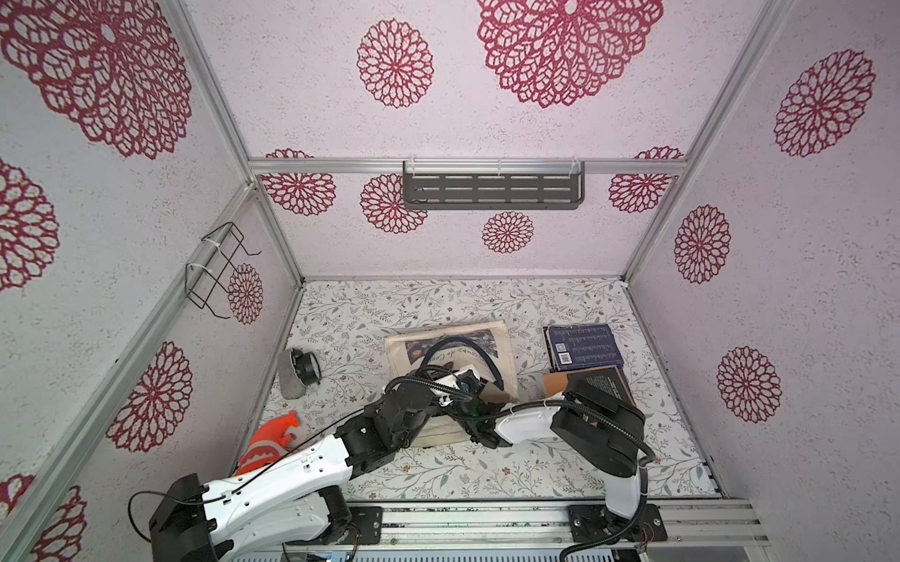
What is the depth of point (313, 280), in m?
1.26
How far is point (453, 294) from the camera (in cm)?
119.5
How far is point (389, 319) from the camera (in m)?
1.13
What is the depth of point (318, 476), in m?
0.49
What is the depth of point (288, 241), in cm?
114.8
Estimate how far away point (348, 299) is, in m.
1.18
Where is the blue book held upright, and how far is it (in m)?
(567, 345), 0.996 m
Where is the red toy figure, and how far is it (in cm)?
(269, 443), 79.5 cm
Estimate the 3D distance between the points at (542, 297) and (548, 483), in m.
0.59
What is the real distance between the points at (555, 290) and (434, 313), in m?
0.43
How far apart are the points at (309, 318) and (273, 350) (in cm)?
14.7
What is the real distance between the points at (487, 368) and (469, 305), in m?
0.42
